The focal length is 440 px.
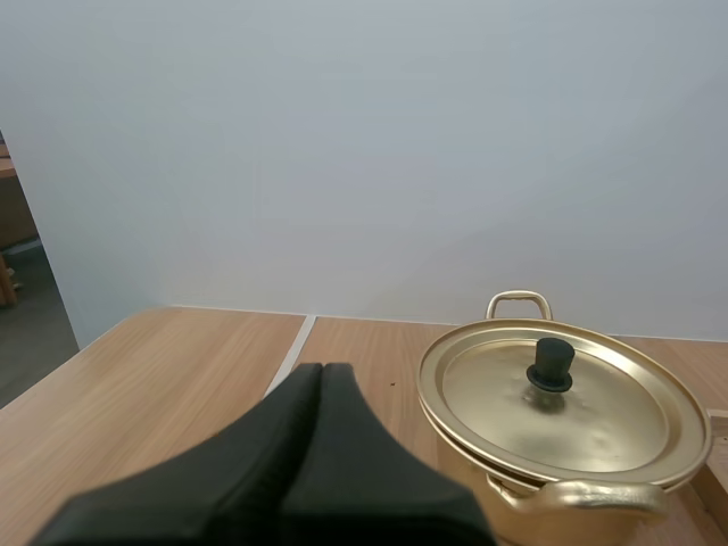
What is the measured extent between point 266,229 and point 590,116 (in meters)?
0.341

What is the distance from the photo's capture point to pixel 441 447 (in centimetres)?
28.0

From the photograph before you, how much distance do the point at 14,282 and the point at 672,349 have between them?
2.971 m

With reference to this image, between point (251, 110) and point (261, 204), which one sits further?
point (261, 204)

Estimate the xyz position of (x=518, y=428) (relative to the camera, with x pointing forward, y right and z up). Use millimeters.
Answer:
(246, 82, -87)

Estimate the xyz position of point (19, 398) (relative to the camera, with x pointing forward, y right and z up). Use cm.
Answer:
(38.0, -30.6, -11.0)

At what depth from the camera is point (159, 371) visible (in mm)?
419

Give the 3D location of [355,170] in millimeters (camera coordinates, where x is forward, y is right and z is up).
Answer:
(448, -17, 103)

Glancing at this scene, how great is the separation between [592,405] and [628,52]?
0.306m

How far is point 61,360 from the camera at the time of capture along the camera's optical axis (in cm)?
171.3

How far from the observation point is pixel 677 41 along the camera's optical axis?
0.369 m

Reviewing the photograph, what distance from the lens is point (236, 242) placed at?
499 mm

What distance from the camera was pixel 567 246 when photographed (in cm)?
44.9

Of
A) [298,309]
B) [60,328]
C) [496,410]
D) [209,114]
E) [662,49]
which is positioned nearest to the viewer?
[496,410]

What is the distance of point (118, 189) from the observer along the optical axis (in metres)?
0.491

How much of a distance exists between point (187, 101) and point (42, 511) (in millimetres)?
363

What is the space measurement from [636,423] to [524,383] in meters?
0.064

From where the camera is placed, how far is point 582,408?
0.845 feet

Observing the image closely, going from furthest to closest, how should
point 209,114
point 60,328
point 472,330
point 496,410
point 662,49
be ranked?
point 60,328 → point 209,114 → point 662,49 → point 472,330 → point 496,410

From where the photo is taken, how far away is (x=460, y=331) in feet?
1.136

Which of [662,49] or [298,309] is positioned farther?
[298,309]

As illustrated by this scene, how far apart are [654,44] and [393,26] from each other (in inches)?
8.81
